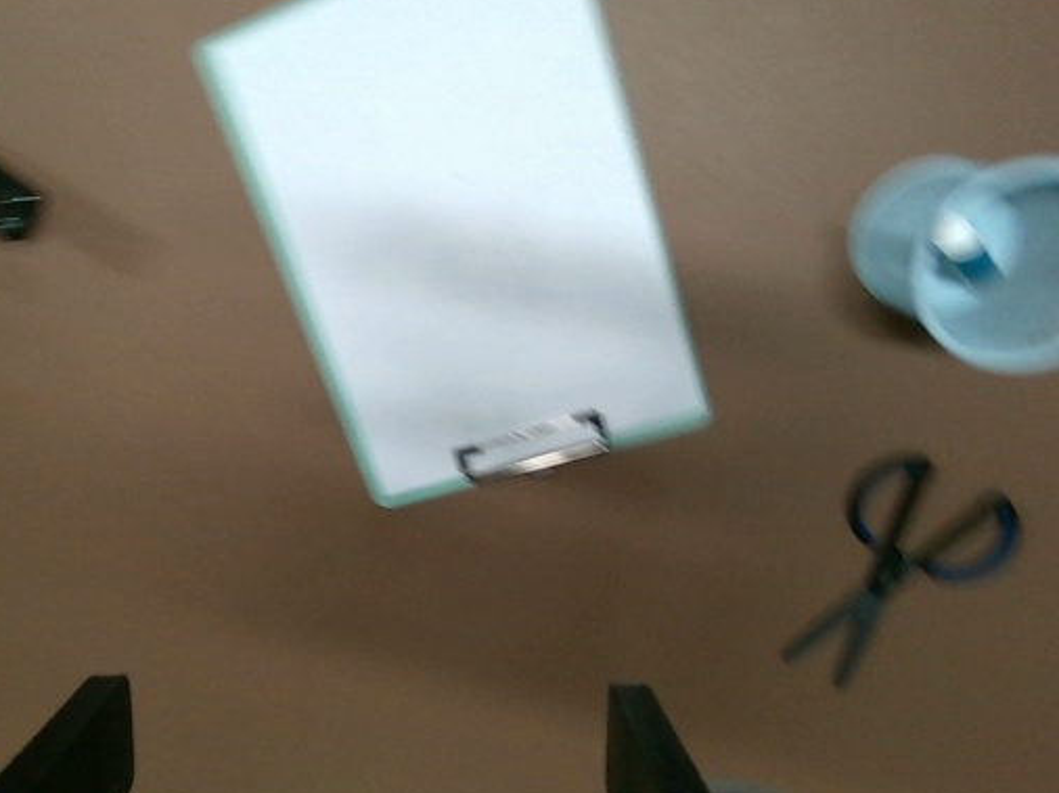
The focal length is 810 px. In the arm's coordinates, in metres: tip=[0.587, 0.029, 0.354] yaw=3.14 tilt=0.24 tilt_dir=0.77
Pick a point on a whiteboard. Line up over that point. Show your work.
Whiteboard: at (427, 122)
Where the gripper would land: (504, 344)
Error right in the image ~ -0.045 m
Error up in the image ~ 0.131 m
Image right, in the arm's axes = (cos(yaw), sin(yaw)) = (cos(3.14), sin(3.14)) = (-1.000, 0.002)
Image up, in the arm's axes = (-sin(yaw), cos(yaw)) = (-0.002, -1.000)
Move = error right * image right + error up * image up = -0.045 * (-1.000, 0.002) + 0.131 * (-0.002, -1.000) = (0.045, -0.131) m
Target = tip + move = (0.587, 0.029) + (0.045, -0.131) = (0.632, -0.102) m
Distance to move = sqrt(0.045**2 + (-0.131)**2) = 0.139 m
Lined up before moving (within 0.02 m)? 0.139 >= 0.02, so no
